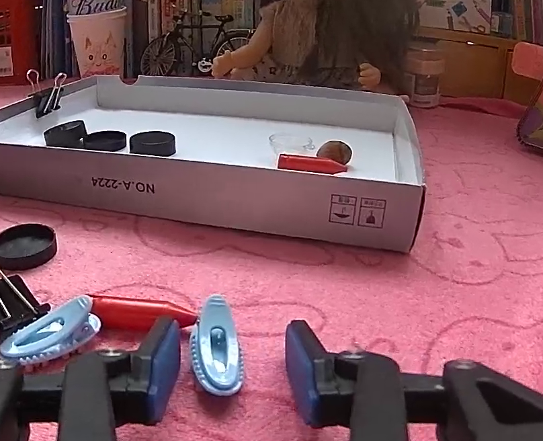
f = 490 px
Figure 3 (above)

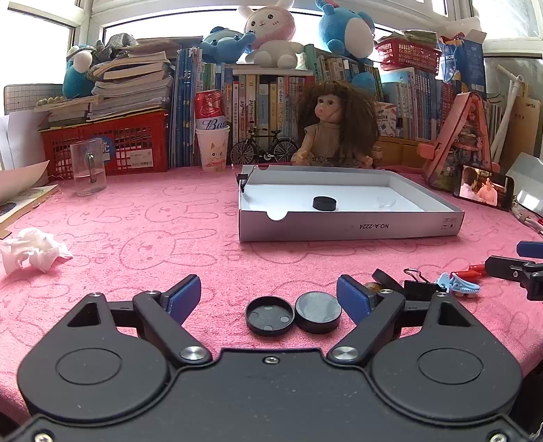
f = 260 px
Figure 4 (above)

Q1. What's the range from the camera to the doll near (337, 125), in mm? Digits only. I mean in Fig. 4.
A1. 541

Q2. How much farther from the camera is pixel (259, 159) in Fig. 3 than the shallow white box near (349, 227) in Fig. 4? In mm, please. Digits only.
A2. 86

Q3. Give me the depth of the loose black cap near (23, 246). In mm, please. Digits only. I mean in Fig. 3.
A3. 225

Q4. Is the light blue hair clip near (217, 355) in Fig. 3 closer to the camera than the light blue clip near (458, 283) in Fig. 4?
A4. Yes.

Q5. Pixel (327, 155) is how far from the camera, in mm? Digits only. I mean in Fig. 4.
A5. 571

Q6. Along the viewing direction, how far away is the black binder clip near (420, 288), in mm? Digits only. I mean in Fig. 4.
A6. 169

